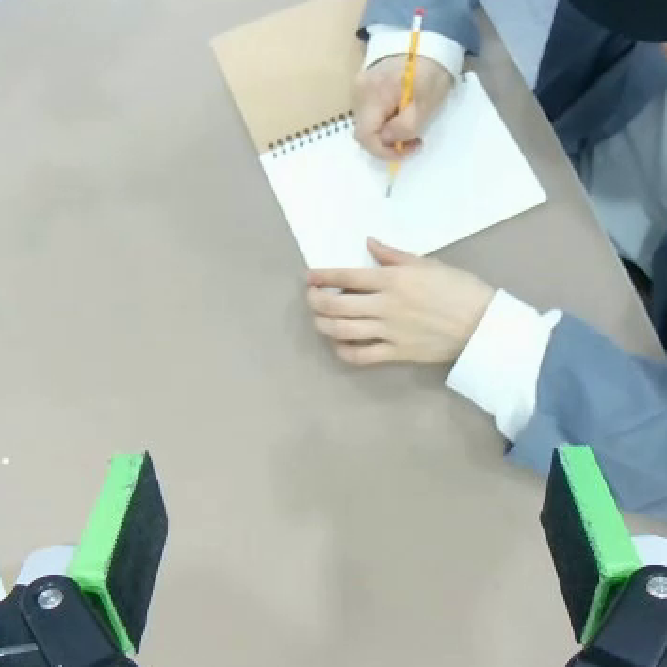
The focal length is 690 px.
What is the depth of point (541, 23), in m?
1.649
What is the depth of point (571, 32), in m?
0.661
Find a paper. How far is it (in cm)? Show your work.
Location: (470, 179)
Edges: (289, 225), (507, 134)
Span in the image = √((507 - 289)² + (225 - 134)²) = 236 px
Actual span ≈ 20.6 cm
Depth = focal length × actual span / span in the image = 690 × 20.6 / 236 = 60.2 cm
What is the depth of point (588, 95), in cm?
66.4
